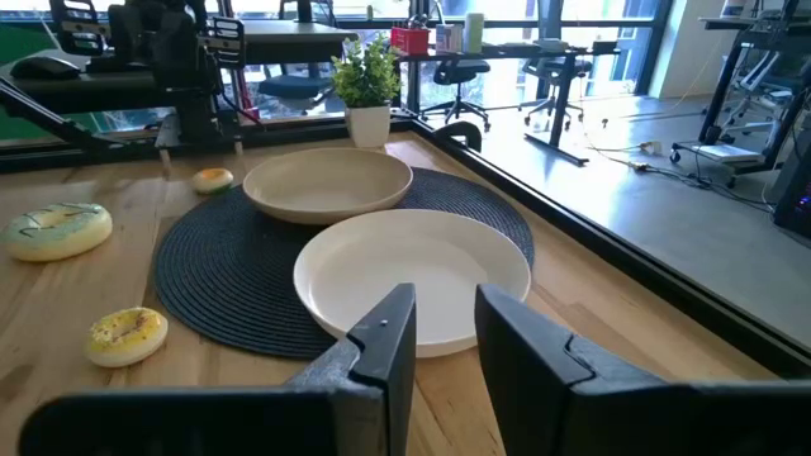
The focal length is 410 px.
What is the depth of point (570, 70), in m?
3.019
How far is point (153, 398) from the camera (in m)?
0.034
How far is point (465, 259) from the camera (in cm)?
39.2
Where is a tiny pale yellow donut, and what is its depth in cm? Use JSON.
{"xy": [128, 335], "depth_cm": 27.8}
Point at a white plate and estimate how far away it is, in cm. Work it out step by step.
Pixel: (317, 185)
Opposite edges: (243, 186), (409, 186)
Apparent size = 409 − 243 = 166 px
Actual size ≈ 19.4 cm
Depth = focal length × actual size ÷ apparent size = 410 × 19.4 ÷ 166 = 47.9 cm
